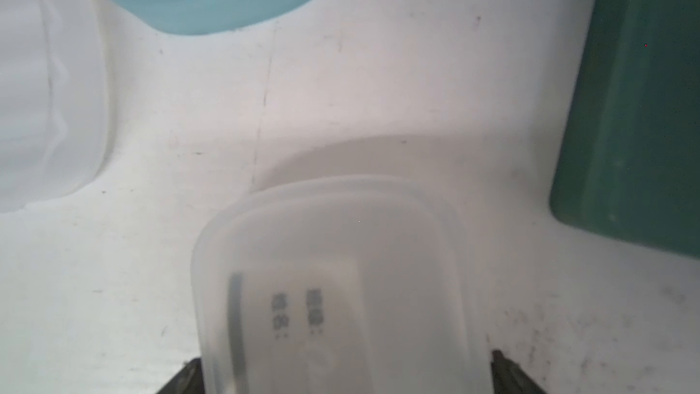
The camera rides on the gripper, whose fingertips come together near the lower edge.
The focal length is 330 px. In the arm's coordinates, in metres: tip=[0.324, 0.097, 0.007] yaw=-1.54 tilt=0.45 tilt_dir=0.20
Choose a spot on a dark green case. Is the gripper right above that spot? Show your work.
Dark green case: at (680, 170)
Going straight down, the gripper lands at: (358, 374)
Gap right in the image ≈ 0.069 m
Gap up in the image ≈ 0.056 m
Image right, in the arm's axes = (cos(yaw), sin(yaw)) = (cos(-1.54), sin(-1.54)) = (0.031, -1.000)
Image up, in the arm's axes = (-sin(yaw), cos(yaw)) = (1.000, 0.031)
Move = gap right × image right + gap up × image up = 0.069 × (0.031, -1.000) + 0.056 × (1.000, 0.031) = (0.058, -0.067) m
New position = tip + move = (0.324, 0.097) + (0.058, -0.067) = (0.382, 0.030) m
Distance to move = √(0.058² + (-0.067)²) = 0.089 m
Lined up (within 0.02 m)? 0.089 ≥ 0.02, so no
